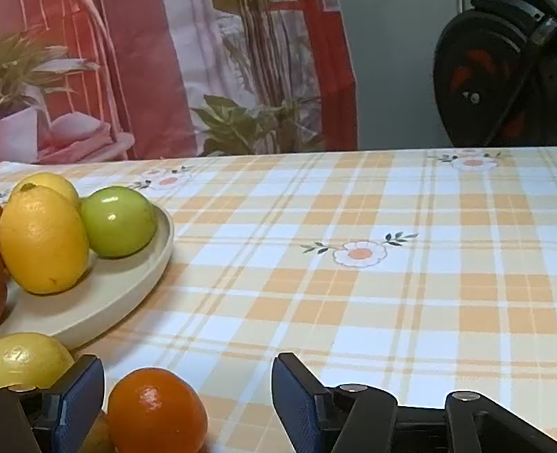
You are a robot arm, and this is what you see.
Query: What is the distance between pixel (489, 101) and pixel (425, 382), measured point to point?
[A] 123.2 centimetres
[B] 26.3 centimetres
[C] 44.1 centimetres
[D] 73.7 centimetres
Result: A
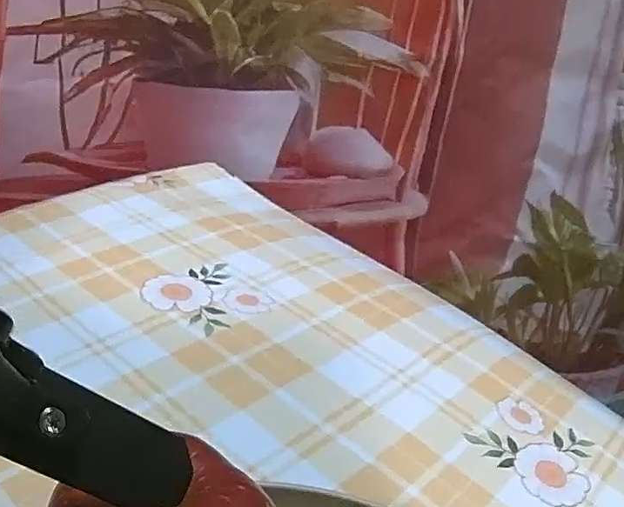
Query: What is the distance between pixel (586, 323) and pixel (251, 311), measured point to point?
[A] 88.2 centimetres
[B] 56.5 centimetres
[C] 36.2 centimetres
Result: B
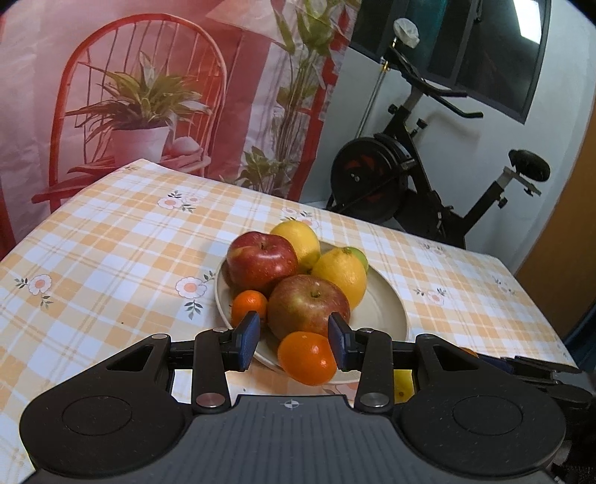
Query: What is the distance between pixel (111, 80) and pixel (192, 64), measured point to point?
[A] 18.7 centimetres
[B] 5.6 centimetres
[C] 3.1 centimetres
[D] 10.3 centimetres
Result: A
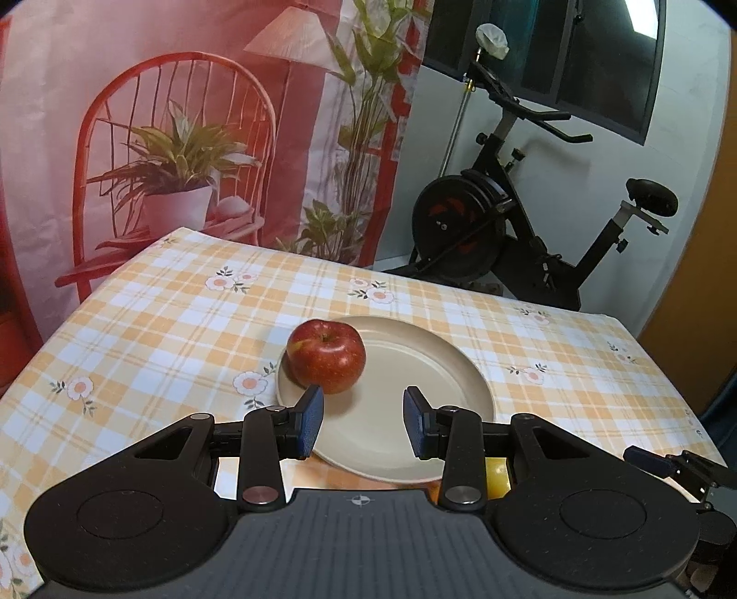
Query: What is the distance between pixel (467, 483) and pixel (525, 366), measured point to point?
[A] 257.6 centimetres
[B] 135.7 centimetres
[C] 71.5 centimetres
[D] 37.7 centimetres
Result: D
